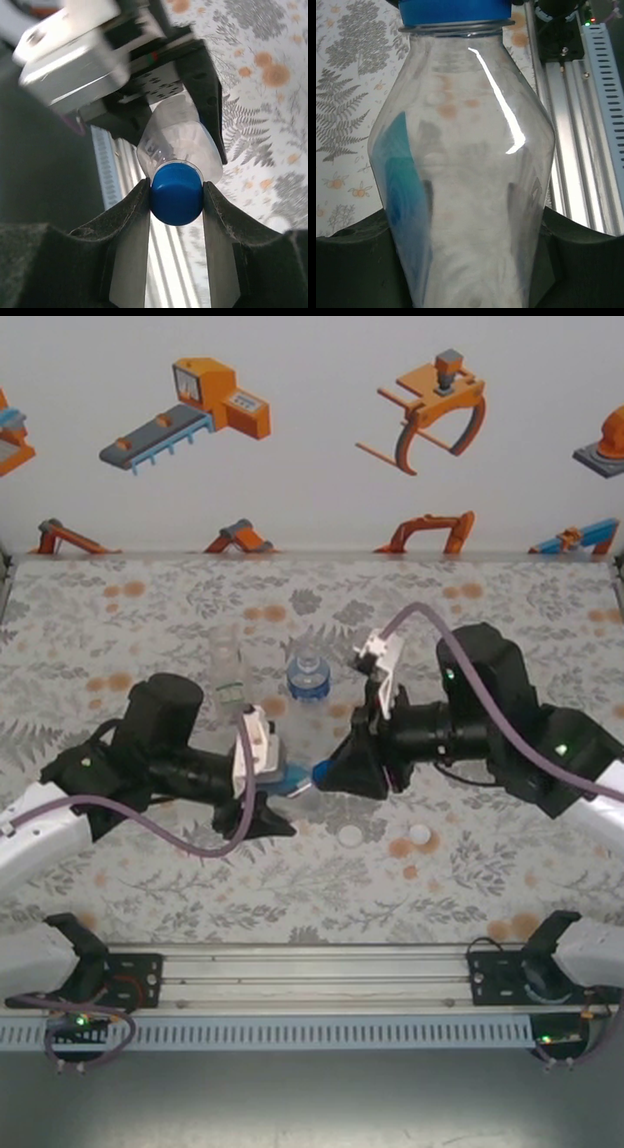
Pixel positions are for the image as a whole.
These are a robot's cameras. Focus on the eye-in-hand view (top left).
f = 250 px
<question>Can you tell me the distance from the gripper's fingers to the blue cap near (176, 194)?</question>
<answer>19 mm.</answer>
